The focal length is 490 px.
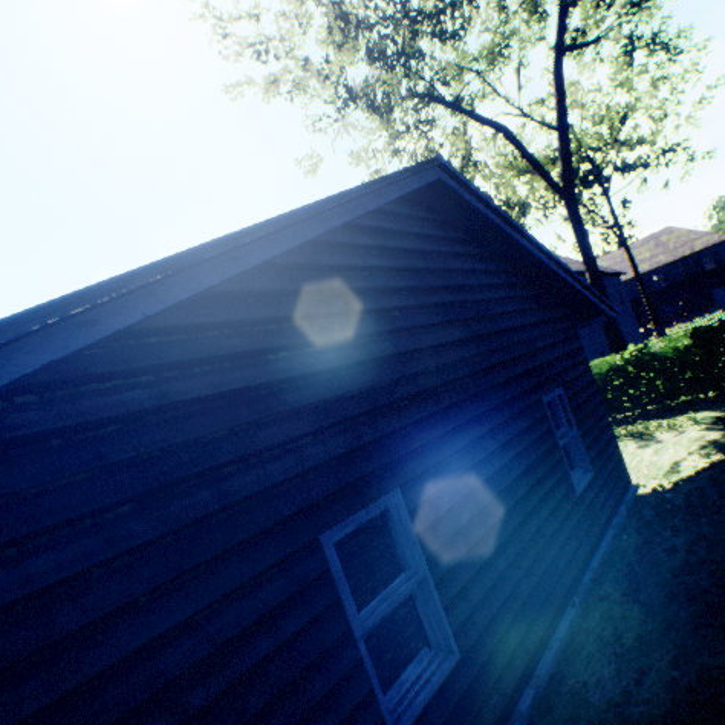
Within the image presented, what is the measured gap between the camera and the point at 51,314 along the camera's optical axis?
2116 millimetres

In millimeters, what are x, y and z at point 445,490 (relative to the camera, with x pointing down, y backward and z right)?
(1286, -4781, 840)

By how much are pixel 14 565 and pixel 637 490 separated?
1005 cm

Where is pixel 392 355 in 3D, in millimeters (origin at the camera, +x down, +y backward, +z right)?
(-56, -4863, 303)

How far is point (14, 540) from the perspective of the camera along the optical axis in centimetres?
224

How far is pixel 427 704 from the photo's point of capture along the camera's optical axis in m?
3.67

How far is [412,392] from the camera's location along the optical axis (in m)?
4.91

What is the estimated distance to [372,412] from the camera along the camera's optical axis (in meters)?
4.36

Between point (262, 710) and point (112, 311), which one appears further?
point (262, 710)

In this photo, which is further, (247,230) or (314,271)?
(314,271)

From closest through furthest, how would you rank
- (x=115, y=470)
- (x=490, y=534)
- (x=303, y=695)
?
(x=115, y=470) < (x=303, y=695) < (x=490, y=534)

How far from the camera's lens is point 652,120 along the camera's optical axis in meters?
40.1

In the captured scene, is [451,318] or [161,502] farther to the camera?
[451,318]

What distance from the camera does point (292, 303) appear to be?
408cm

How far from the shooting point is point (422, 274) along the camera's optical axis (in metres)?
5.85

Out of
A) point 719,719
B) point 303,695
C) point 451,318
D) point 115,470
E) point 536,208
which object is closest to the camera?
point 115,470

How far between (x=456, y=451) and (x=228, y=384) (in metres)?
2.75

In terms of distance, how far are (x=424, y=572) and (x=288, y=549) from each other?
149cm

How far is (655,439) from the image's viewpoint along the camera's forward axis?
10.8 m

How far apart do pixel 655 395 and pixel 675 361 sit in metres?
1.03

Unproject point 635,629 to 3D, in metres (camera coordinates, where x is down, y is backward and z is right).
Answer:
(2.79, -4.79, 2.86)

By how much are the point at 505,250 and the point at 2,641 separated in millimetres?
7299

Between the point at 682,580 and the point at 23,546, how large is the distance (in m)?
5.98
